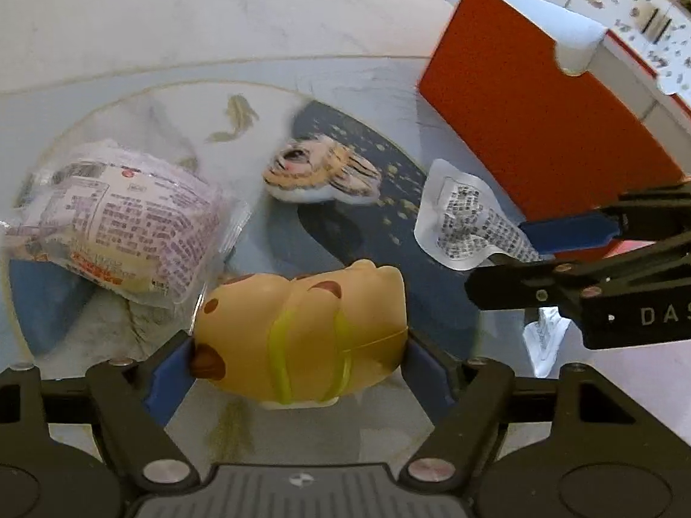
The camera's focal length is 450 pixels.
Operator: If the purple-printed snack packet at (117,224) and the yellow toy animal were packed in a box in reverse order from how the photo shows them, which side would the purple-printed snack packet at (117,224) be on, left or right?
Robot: Right.
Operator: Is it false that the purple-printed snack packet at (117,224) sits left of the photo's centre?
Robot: No.
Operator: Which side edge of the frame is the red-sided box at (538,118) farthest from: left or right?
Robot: Left.
